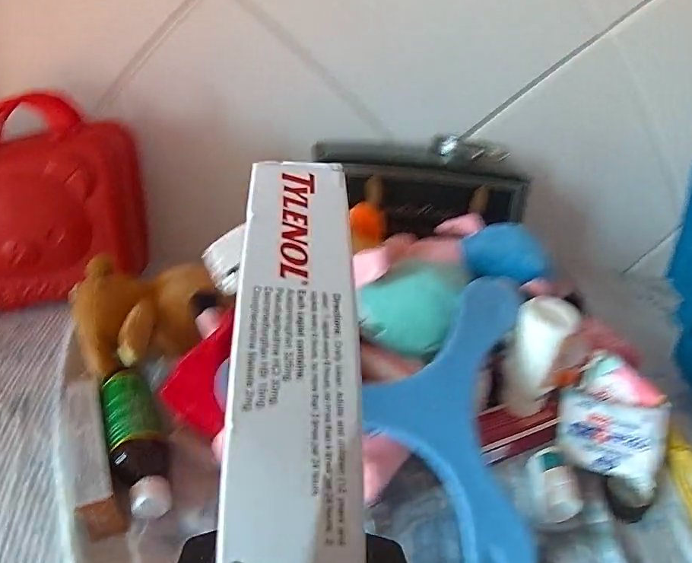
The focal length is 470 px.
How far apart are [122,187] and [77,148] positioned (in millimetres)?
77

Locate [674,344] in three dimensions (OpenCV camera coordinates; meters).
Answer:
(0.507, 0.063, 0.587)

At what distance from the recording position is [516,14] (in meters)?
0.59

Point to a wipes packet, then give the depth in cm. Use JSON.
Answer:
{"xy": [612, 427], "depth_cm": 35.4}

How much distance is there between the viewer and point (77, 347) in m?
0.46

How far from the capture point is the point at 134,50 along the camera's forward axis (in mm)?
553

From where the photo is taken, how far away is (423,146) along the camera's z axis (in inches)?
25.63

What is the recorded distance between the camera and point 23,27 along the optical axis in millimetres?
494

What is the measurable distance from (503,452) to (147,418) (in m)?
0.30

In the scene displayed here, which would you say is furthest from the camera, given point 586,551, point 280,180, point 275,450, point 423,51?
point 423,51

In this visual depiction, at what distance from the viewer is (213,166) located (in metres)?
0.65

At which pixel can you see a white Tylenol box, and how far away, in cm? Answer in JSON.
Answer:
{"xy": [293, 413], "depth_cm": 6.2}

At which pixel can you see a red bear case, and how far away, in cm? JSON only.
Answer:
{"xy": [37, 221], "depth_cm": 46.7}

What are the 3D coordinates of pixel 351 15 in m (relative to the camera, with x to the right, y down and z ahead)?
(0.019, -0.373, 0.577)

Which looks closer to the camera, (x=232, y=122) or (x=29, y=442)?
(x=29, y=442)

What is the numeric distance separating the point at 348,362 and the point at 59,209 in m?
0.53

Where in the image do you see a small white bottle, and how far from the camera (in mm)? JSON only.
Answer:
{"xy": [554, 481], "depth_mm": 322}

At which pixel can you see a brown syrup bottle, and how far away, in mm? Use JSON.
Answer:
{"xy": [132, 427], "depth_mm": 319}

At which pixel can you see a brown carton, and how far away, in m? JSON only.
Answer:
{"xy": [91, 459], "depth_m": 0.288}

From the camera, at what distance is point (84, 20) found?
515 millimetres

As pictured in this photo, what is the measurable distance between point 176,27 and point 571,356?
61.9 cm

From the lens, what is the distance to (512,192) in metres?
0.57

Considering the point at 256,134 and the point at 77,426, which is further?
the point at 256,134
